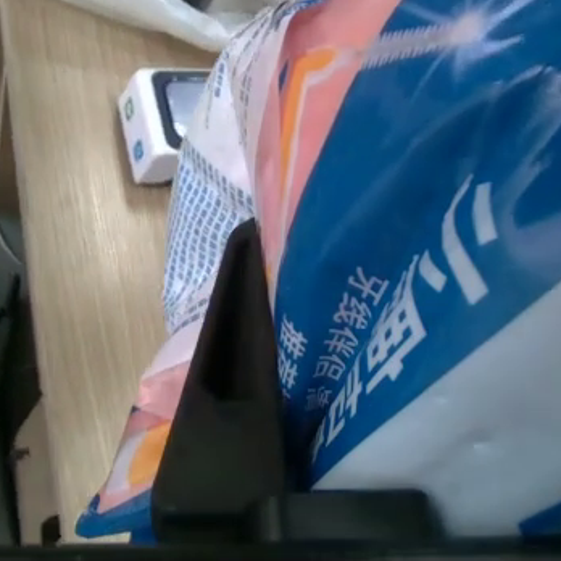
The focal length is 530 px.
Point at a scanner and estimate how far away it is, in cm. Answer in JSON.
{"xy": [149, 124], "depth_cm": 46.3}
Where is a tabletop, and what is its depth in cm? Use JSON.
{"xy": [49, 303], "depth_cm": 42.0}
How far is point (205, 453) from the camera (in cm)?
7.1
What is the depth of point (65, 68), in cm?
50.8
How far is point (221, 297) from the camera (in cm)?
9.0
